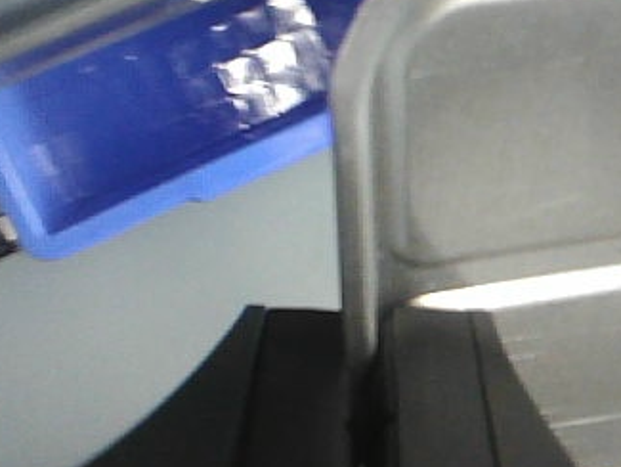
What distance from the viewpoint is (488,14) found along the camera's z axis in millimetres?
118

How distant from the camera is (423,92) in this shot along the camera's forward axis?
122mm

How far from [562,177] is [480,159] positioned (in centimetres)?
1.3

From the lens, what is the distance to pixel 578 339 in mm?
143

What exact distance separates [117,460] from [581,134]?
0.08 metres

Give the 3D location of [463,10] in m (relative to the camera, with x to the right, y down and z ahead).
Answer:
(0.019, -0.028, 0.117)

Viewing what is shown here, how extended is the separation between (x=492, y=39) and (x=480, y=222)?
26mm

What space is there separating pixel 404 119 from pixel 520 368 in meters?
0.05

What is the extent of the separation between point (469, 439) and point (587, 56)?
0.06 metres

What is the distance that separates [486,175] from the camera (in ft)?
0.42

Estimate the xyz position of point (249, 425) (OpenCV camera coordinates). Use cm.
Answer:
(-0.5, 1.7, 8.7)

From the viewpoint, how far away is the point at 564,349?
144mm

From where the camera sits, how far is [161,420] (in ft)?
0.28

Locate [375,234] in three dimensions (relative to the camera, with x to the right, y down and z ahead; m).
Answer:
(0.008, 0.000, 0.119)

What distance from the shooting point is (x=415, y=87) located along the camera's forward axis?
12.1cm

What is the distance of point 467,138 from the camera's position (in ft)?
0.41

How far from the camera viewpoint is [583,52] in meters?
0.12
